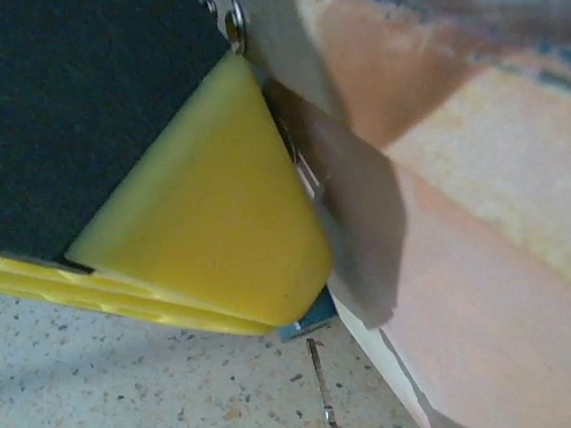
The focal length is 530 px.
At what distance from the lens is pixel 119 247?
2.66 inches

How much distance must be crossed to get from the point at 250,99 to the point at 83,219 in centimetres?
2.7

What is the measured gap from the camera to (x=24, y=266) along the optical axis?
75mm

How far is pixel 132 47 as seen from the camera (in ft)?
0.24

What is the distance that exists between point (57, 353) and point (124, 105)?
0.17m

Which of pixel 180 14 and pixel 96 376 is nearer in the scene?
pixel 180 14

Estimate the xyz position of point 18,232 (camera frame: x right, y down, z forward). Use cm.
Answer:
(-3.1, 0.2, 6.5)

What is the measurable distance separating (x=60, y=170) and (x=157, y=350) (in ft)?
0.48

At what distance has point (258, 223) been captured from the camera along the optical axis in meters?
0.08

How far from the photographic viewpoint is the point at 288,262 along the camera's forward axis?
0.08m

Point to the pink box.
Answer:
(552, 285)

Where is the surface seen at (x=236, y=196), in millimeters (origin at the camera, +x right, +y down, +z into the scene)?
(-7, -2, 76)

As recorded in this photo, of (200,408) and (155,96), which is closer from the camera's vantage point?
(155,96)

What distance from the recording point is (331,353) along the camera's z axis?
178 mm

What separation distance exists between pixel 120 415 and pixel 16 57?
0.15 m

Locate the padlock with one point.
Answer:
(312, 323)

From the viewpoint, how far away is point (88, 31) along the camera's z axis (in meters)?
0.07

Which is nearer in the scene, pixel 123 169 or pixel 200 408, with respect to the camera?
pixel 123 169

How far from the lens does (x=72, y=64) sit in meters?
0.07

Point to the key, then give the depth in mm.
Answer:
(324, 392), 170 mm
